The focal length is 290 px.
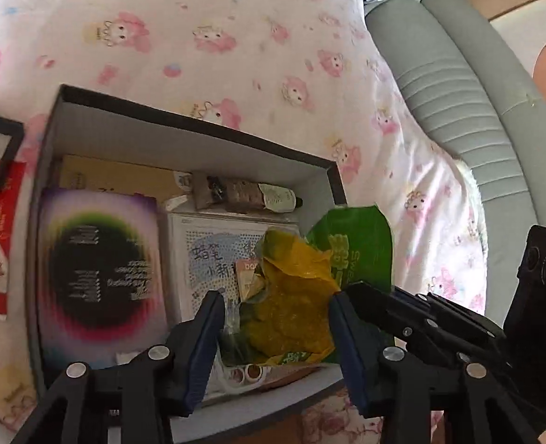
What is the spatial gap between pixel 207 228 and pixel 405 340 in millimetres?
201

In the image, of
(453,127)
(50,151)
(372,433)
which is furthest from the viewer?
(453,127)

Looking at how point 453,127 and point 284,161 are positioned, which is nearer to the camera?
point 284,161

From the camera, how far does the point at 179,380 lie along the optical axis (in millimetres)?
69

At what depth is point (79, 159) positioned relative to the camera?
8.43 inches

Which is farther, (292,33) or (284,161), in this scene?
(292,33)

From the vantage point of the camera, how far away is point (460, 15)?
2.491ft

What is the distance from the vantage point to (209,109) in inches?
13.67

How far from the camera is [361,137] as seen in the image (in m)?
0.534

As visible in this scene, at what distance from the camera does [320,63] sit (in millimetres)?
548

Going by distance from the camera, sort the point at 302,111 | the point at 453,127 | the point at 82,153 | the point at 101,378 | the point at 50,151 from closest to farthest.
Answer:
the point at 101,378 < the point at 50,151 < the point at 82,153 < the point at 302,111 < the point at 453,127

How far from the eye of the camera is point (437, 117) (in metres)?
0.771

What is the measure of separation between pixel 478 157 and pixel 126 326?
2.994 ft

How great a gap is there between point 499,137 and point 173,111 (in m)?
0.898

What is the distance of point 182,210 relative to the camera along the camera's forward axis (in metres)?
0.263

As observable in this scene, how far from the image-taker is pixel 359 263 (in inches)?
5.86

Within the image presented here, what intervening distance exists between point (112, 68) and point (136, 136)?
0.144 meters

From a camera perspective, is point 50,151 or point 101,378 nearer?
point 101,378

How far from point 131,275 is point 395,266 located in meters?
0.411

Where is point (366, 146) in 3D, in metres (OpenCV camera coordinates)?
(0.184, -0.148, 0.531)

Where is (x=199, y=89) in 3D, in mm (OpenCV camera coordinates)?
(-97, -176, 346)

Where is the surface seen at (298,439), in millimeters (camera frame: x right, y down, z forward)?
(28, 243, 254)

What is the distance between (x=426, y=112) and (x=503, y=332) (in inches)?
33.97
